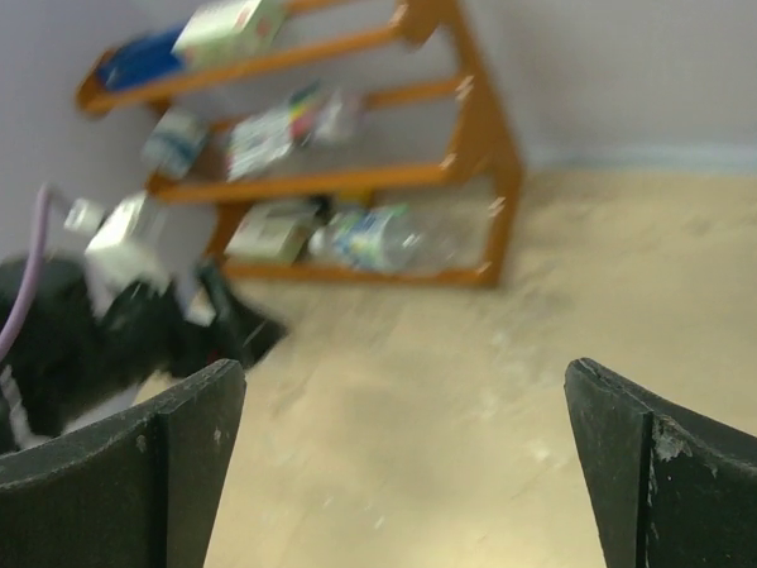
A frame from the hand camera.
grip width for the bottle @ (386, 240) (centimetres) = 8.1
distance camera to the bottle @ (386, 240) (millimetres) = 634
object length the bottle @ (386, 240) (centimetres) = 19.0
